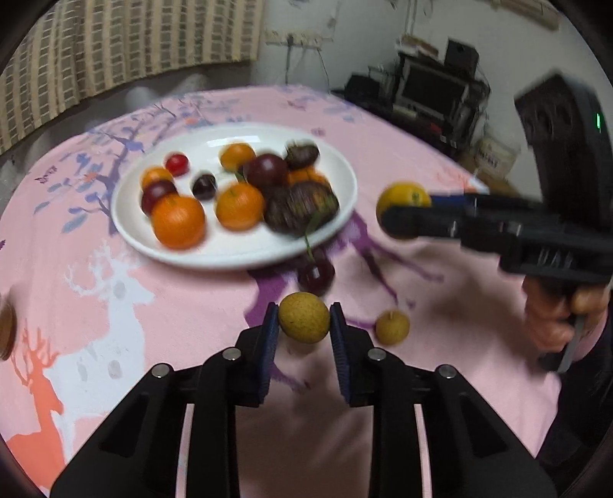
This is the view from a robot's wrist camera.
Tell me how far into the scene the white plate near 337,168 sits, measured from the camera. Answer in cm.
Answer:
Estimated at 26 cm.
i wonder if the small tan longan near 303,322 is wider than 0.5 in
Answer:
yes
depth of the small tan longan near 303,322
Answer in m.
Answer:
Estimated at 0.11 m.
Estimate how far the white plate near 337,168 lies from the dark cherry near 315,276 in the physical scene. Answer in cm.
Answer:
Just about 15 cm.
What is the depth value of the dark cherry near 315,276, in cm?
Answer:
It's roughly 16 cm from the lens.
